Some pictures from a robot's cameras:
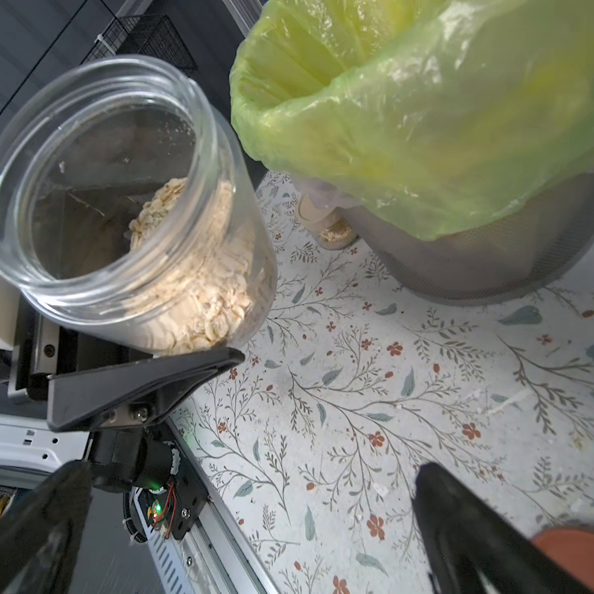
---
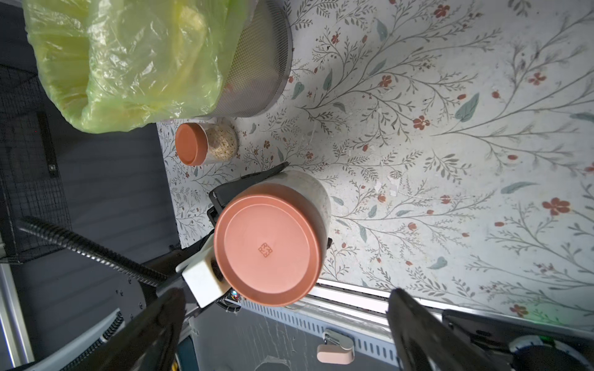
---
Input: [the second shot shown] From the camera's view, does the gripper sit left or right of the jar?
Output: right
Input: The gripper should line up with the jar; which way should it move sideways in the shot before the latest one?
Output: left
